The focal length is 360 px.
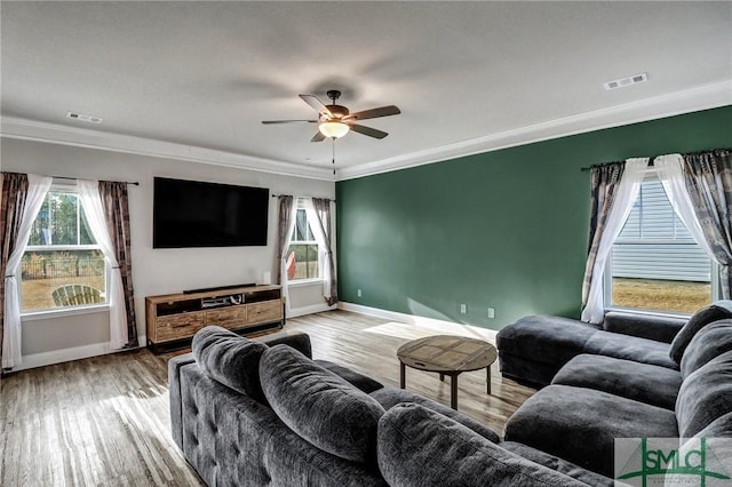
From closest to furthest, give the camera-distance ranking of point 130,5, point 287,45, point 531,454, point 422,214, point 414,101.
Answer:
point 531,454 < point 130,5 < point 287,45 < point 414,101 < point 422,214

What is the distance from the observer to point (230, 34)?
2.32 metres

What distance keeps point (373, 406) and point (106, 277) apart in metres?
4.61

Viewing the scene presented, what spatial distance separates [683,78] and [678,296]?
6.81ft

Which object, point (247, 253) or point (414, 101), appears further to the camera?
point (247, 253)

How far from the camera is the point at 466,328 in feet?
16.9

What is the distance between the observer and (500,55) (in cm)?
263

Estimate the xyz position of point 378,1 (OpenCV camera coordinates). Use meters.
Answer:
(0.07, -1.34, 2.00)

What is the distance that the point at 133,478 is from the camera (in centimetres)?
213

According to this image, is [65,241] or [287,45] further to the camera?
[65,241]

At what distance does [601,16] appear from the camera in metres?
2.18

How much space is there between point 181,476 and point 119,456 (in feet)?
1.78

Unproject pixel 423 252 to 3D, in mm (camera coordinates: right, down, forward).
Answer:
(910, 135, 5672)

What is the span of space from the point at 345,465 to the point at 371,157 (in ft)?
17.1

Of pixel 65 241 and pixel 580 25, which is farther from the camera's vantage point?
pixel 65 241

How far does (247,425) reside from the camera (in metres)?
1.53

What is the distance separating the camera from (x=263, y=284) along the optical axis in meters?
5.98

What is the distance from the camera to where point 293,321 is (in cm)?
606

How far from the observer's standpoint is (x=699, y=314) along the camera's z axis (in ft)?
8.40

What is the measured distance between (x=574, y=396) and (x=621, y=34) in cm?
233

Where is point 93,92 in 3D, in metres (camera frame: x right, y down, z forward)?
(-2.40, -1.33, 3.17)

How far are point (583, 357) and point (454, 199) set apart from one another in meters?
2.95

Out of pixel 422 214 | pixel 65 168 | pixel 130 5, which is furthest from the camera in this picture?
pixel 422 214
